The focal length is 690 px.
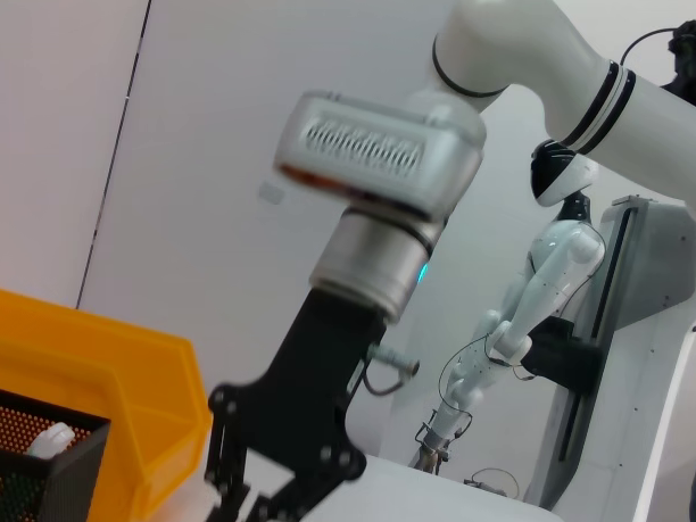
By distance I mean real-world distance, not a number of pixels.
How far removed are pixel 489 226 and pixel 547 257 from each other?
46.3 centimetres

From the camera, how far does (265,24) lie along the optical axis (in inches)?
32.58

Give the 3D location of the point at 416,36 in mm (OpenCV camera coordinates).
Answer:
(81, -264, 821)

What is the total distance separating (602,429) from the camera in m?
1.88

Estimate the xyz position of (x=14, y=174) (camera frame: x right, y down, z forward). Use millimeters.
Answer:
(-316, -82, 660)

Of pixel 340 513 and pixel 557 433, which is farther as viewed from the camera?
pixel 557 433

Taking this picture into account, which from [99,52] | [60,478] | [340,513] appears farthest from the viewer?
[99,52]

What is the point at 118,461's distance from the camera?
1.396 feet

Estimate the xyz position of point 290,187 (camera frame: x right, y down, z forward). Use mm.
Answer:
(-69, -89, 831)

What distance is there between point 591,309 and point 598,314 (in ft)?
0.10

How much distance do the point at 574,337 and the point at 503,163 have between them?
66.0 cm

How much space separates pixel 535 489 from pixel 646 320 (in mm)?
590

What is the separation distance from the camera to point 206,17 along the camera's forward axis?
2.723ft

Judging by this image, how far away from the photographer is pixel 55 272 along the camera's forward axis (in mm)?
782

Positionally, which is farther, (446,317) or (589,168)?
(446,317)

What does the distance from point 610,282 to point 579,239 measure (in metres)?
0.22

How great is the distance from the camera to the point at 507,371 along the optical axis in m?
1.83

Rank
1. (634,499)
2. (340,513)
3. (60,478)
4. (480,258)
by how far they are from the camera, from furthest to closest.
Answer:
1. (480,258)
2. (634,499)
3. (340,513)
4. (60,478)

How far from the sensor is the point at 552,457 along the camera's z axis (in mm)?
1970

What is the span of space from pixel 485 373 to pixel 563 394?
0.31 meters

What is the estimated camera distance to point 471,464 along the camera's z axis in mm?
2365

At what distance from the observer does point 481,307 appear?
236.4 centimetres

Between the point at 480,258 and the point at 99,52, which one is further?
the point at 480,258
